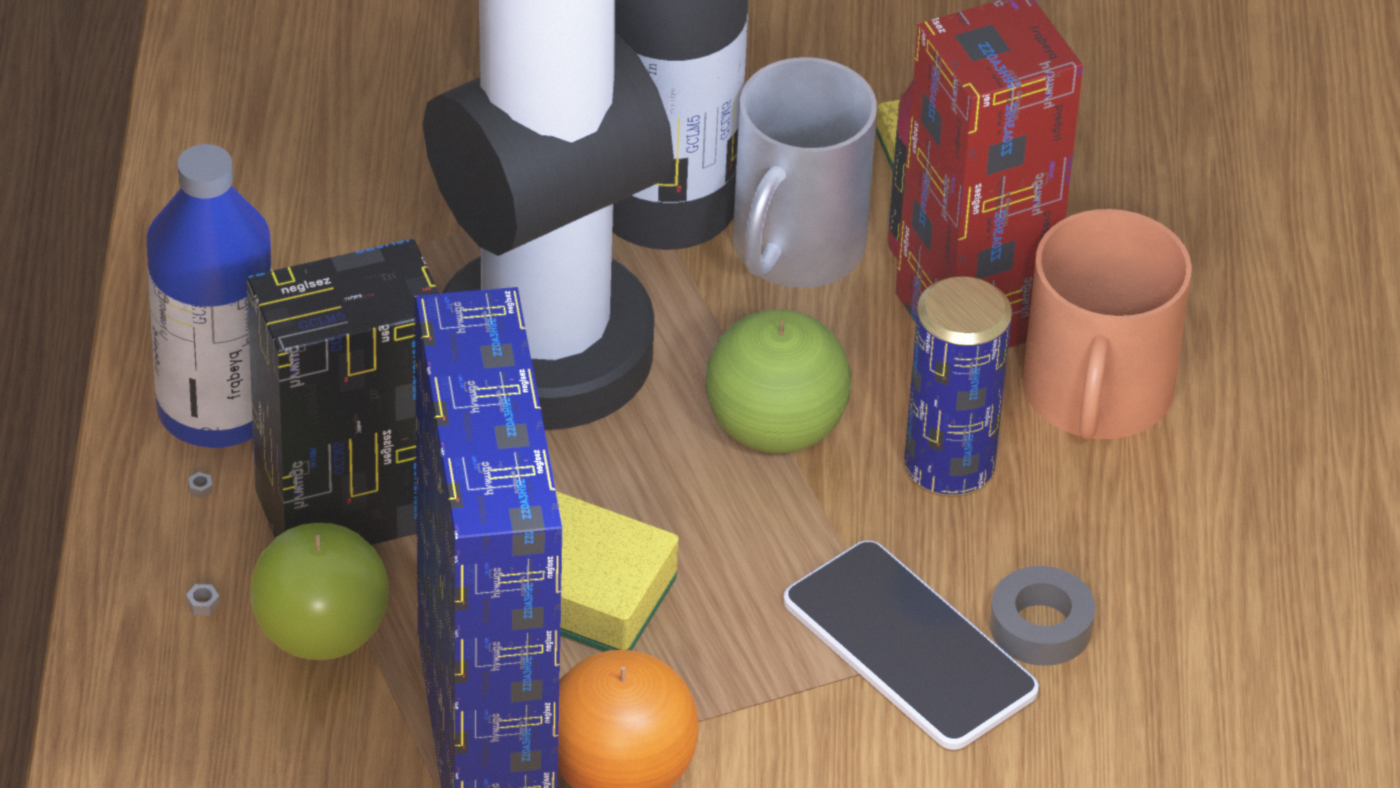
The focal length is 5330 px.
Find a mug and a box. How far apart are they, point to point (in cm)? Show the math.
Mug: at (804, 172), depth ≈ 311.8 cm
Box: at (987, 151), depth ≈ 302.3 cm
Difference in the image plane ≈ 10.2 cm
Depth difference = 311.8 − 302.3 = 9.5 cm
Straight-line distance = √(difference in the image plane² + depth difference²) = √(10.2² + 9.5²) = 13.9 cm
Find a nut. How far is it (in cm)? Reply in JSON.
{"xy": [202, 593], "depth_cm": 300.0}
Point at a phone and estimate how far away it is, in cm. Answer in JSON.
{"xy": [911, 644], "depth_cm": 298.4}
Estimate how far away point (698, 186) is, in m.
3.171
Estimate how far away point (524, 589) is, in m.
2.707
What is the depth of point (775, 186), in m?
3.111
